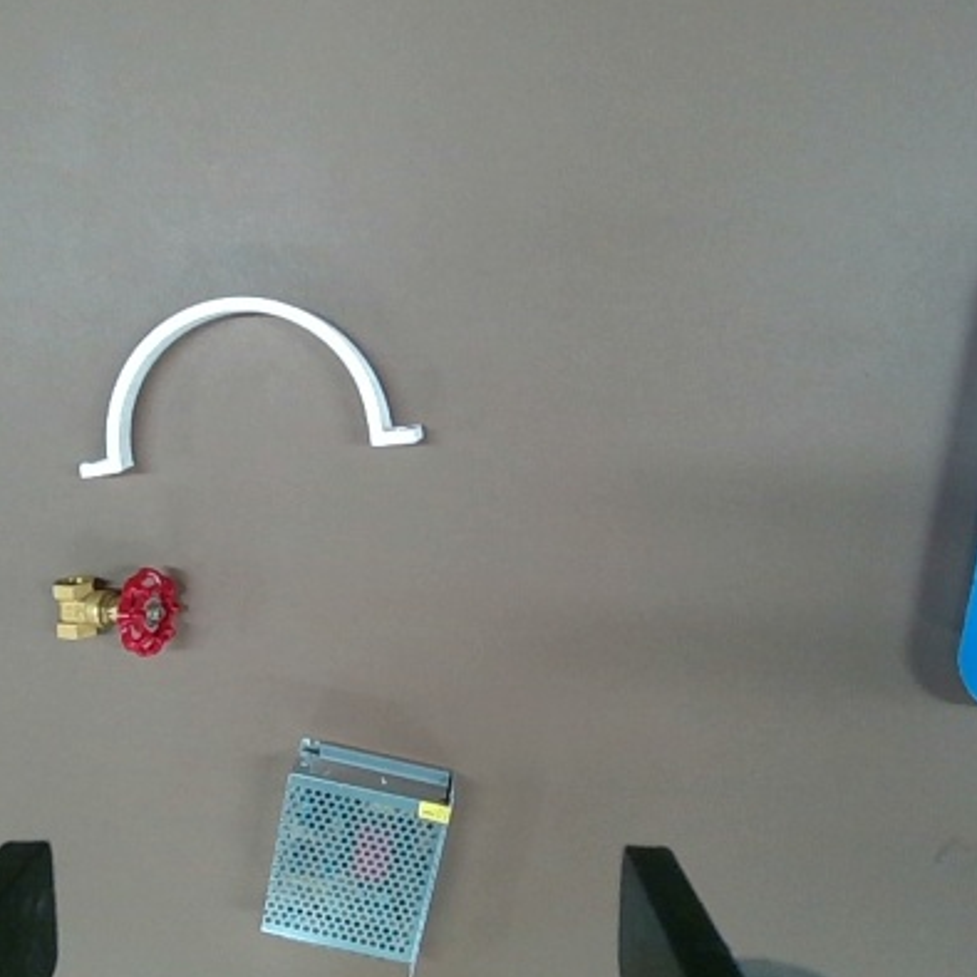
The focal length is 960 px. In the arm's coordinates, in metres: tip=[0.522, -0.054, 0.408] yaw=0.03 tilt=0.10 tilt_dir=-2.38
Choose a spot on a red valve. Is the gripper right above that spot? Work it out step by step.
Red valve: pixel (150, 598)
Where the gripper would land: (431, 533)
Offset right in the image ≈ -0.164 m
Offset up in the image ≈ -0.033 m
Image right, in the arm's axes = (cos(yaw), sin(yaw)) = (cos(0.03), sin(0.03)) = (1.000, 0.030)
Image up, in the arm's axes = (-sin(yaw), cos(yaw)) = (-0.030, 1.000)
Move = offset right · image right + offset up · image up = -0.164 · (1.000, 0.030) + (-0.033) · (-0.030, 1.000) = (-0.163, -0.038) m
New position = tip + move = (0.522, -0.054) + (-0.163, -0.038) = (0.359, -0.092) m
Length of the move = √((-0.163)² + (-0.038)²) = 0.167 m
Lined up (within 0.02 m)? 0.167 ≥ 0.02, so no
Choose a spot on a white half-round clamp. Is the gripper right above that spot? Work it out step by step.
White half-round clamp: pixel (221, 308)
Where the gripper would land: (431, 533)
Offset right in the image ≈ -0.115 m
Offset up in the image ≈ 0.133 m
Image right, in the arm's axes = (cos(yaw), sin(yaw)) = (cos(0.03), sin(0.03)) = (1.000, 0.030)
Image up, in the arm's axes = (-sin(yaw), cos(yaw)) = (-0.030, 1.000)
Move = offset right · image right + offset up · image up = -0.115 · (1.000, 0.030) + 0.133 · (-0.030, 1.000) = (-0.119, 0.130) m
New position = tip + move = (0.522, -0.054) + (-0.119, 0.130) = (0.403, 0.076) m
Length of the move = √((-0.119)² + 0.130²) = 0.176 m
Lined up (within 0.02 m)? 0.176 ≥ 0.02, so no
